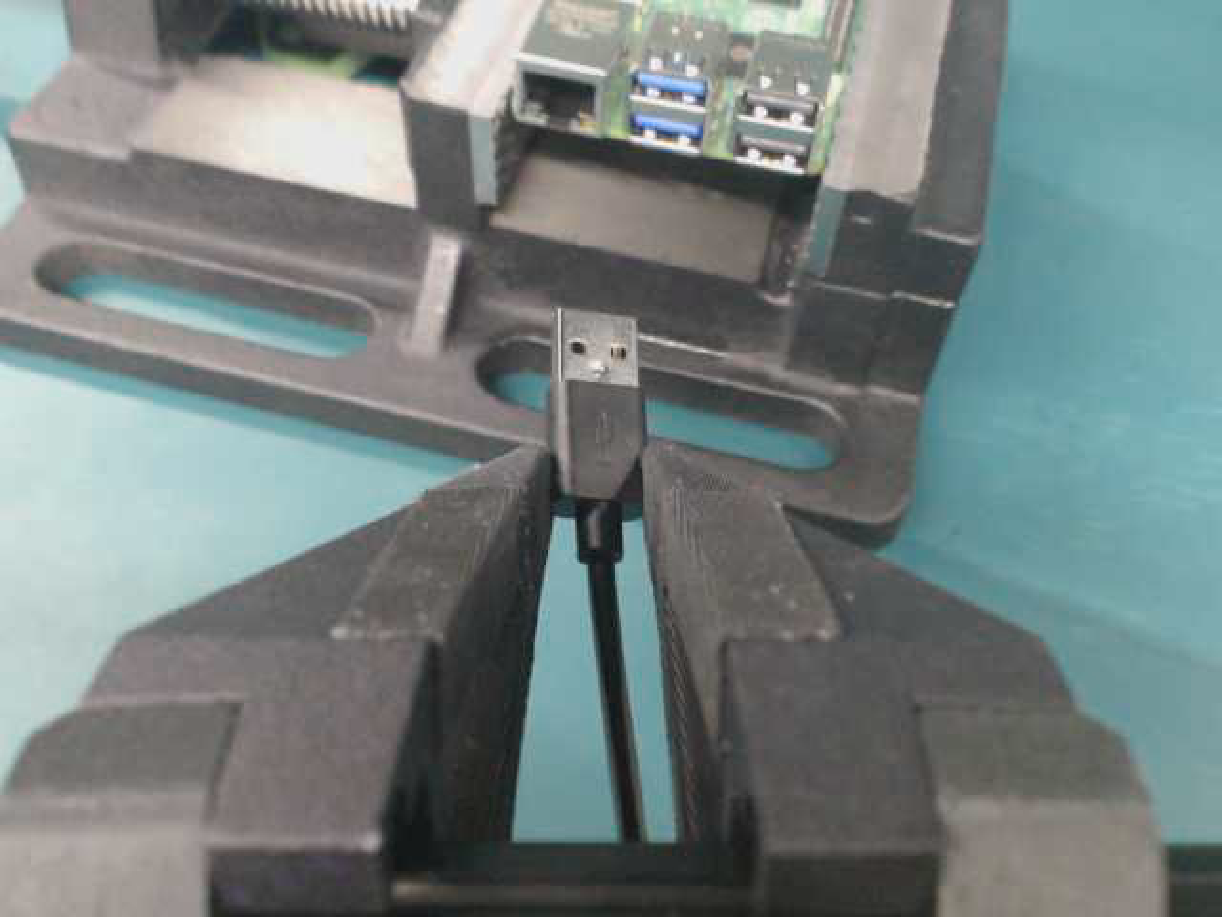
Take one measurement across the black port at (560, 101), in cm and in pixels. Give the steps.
True size ≈ 1.3 cm
Opposite edges: (526, 96), (594, 107)
Size in pixels = sqrt((594 - 526)^2 + (107 - 96)^2) = 69 px
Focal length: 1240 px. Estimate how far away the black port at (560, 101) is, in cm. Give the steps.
Depth = focal length * true size / size in pixels = 1240 * 1.3 / 69 = 23.4 cm
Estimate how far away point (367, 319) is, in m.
0.27
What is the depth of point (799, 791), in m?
0.07
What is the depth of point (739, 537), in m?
0.11
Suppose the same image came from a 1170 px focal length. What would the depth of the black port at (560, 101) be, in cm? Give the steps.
Depth = focal length * true size / size in pixels = 1170 * 1.3 / 69 = 22.0 cm
